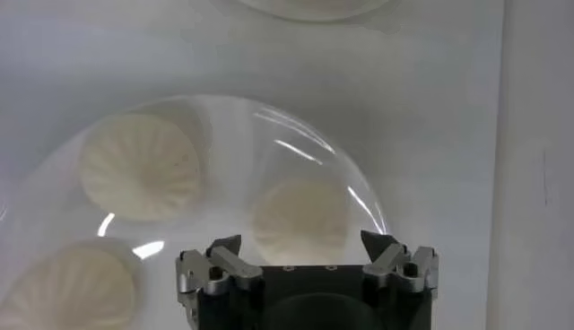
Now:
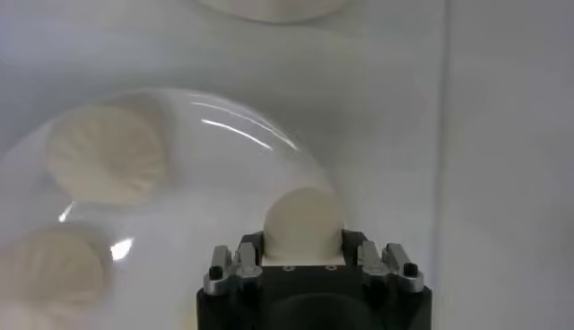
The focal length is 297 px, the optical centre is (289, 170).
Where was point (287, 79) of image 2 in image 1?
[327, 82]
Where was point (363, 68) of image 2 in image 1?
[410, 68]
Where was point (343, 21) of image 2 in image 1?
[387, 17]
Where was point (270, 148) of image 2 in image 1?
[312, 158]
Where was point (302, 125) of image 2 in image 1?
[344, 131]
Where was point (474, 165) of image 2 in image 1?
[535, 173]
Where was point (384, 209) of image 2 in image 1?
[433, 222]
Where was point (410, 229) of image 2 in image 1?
[462, 244]
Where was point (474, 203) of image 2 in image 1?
[535, 215]
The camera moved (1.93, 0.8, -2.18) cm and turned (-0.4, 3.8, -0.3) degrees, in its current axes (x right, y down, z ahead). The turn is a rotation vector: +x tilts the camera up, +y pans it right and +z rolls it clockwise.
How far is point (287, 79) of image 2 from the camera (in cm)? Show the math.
Same point in image 1: (327, 82)
Lens distortion: small
Without the rotation = (327, 82) rotated by (0.4, -3.8, 0.3) degrees = (308, 80)
Shift in x = 308 - 287 = 21 px
Pixels from centre = 308 - 289 = 19 px
Depth = (focal length · move right - pixels from centre · move ahead) / shift = (297 · 1.93 - 19 · (-2.18)) / 21 = (573.21 - (-41.42)) / 21 = 614.63 / 21 = 29.3 cm
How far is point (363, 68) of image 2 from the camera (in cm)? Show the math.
Same point in image 1: (410, 68)
Lens distortion: small
Without the rotation = (410, 68) rotated by (0.4, -3.8, 0.3) degrees = (388, 69)
Shift in x = 388 - 363 = 25 px
Pixels from centre = 388 - 289 = 99 px
Depth = (focal length · move right - pixels from centre · move ahead) / shift = (297 · 1.93 - 99 · (-2.18)) / 25 = (573.21 - (-215.82)) / 25 = 789.03 / 25 = 31.6 cm
